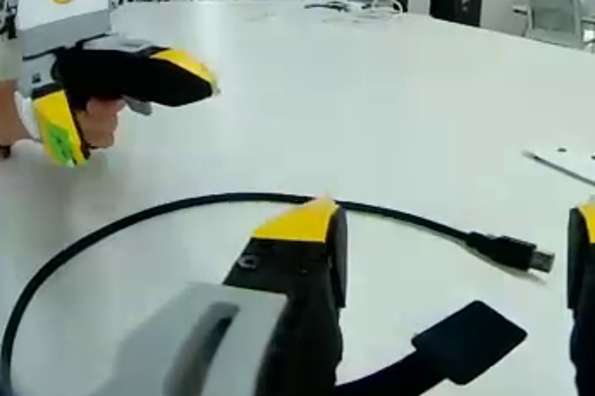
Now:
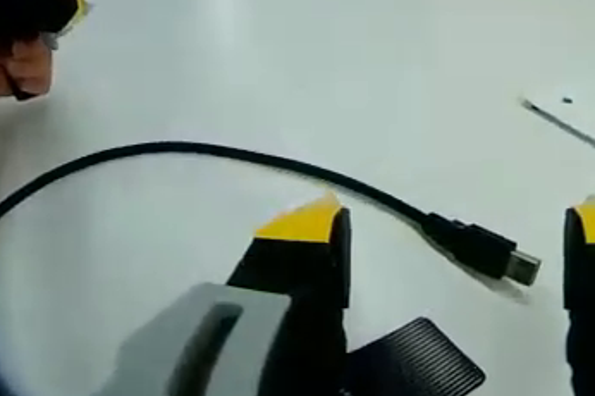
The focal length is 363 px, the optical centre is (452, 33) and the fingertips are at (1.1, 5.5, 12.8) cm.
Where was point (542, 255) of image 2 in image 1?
[554, 250]
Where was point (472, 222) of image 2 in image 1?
[501, 234]
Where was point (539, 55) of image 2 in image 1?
[535, 115]
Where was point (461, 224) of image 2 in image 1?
[494, 236]
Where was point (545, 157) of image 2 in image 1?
[547, 192]
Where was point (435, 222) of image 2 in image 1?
[474, 237]
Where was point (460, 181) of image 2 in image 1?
[469, 213]
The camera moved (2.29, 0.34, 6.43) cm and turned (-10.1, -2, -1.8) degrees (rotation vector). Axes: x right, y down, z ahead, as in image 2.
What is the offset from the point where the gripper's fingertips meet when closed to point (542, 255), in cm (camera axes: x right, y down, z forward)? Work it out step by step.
Match in image 1: (554, 250)
Lens distortion: too large to triangulate
Depth ~ 13.6 cm
Right of the camera ~ 4.0 cm
Down from the camera ~ 9.9 cm
From the fingertips = (right, down, depth) - fingertips = (4.0, 9.9, 13.6) - (1.1, 5.5, 12.8) = (2.9, 4.4, 0.8) cm
Between the fingers? no
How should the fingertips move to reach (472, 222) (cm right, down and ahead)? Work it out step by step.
Match in image 1: (501, 234)
Lens distortion: too large to triangulate
Depth ~ 15.3 cm
Right of the camera ~ 0.9 cm
Down from the camera ~ 8.8 cm
From the fingertips = (right, down, depth) - fingertips = (0.9, 8.8, 15.3) - (1.1, 5.5, 12.8) = (-0.2, 3.3, 2.5) cm
Between the fingers? no
